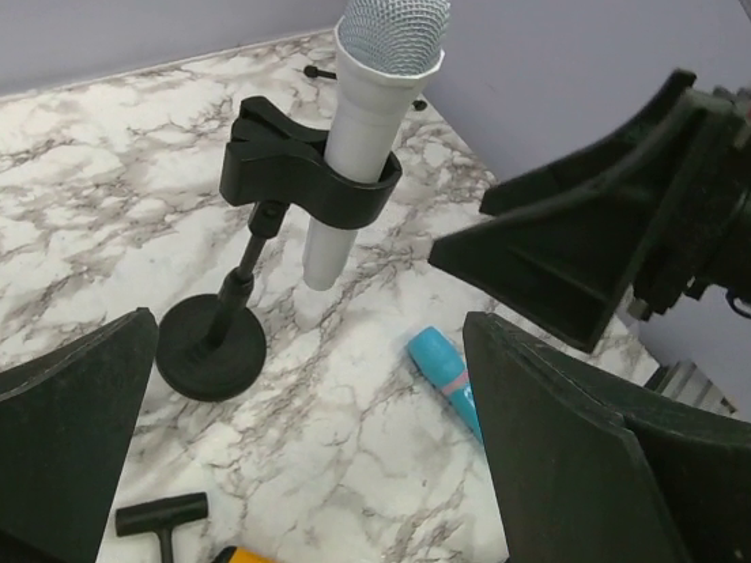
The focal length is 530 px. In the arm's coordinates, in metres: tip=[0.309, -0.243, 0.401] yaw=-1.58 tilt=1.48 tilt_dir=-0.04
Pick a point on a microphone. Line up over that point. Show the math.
Microphone: pixel (391, 29)
Going straight down, the gripper lands at: (179, 519)
Offset right in the image: about 0.024 m
Offset up in the image: about 0.127 m
Image right, in the arm's axes = (cos(yaw), sin(yaw)) = (cos(-1.58), sin(-1.58)) = (-0.009, -1.000)
Image up, in the arm's axes = (-sin(yaw), cos(yaw)) = (1.000, -0.009)
Move = offset right * image right + offset up * image up = 0.024 * (-0.009, -1.000) + 0.127 * (1.000, -0.009) = (0.127, -0.025) m
Target = tip + move = (0.309, -0.243) + (0.127, -0.025) = (0.436, -0.268) m
Distance to move = sqrt(0.127^2 + (-0.025)^2) = 0.129 m
Lined up to begin with (within 0.02 m)? 0.129 >= 0.02, so no
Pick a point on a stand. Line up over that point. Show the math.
Stand: pixel (212, 337)
Going straight down, the gripper lands at: (179, 519)
Offset right in the image: about 0.006 m
Offset up in the image: about 0.154 m
Image right, in the arm's axes = (cos(yaw), sin(yaw)) = (cos(-1.58), sin(-1.58)) = (-0.009, -1.000)
Image up, in the arm's axes = (-sin(yaw), cos(yaw)) = (1.000, -0.009)
Move = offset right * image right + offset up * image up = 0.006 * (-0.009, -1.000) + 0.154 * (1.000, -0.009) = (0.154, -0.007) m
Target = tip + move = (0.309, -0.243) + (0.154, -0.007) = (0.463, -0.250) m
Distance to move = sqrt(0.154^2 + (-0.007)^2) = 0.154 m
Lined up to begin with (within 0.02 m)? 0.154 >= 0.02, so no
